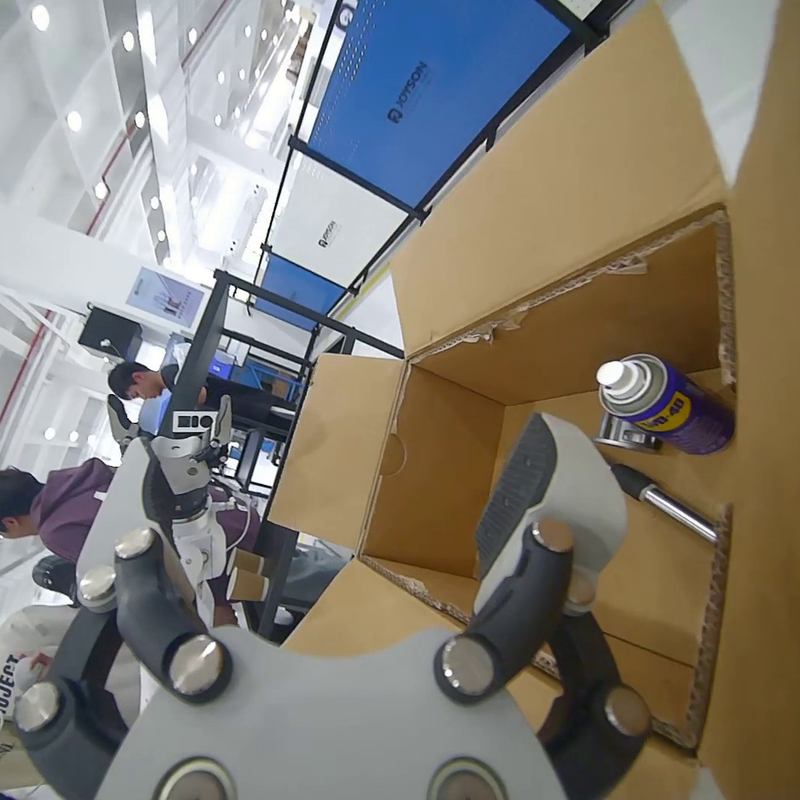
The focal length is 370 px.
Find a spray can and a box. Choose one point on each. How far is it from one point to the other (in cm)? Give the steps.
Spray can: pixel (642, 390), depth ≈ 22.4 cm
Box: pixel (598, 237), depth ≈ 21.8 cm
Difference in the image plane ≈ 10.1 cm
Depth difference = 22.4 − 21.8 = 0.6 cm
Distance = √(difference in the image plane² + depth difference²) = √(10.1² + 0.6²) = 10.1 cm
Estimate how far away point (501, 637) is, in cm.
6.3
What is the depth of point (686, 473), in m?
0.269
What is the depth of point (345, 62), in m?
1.845
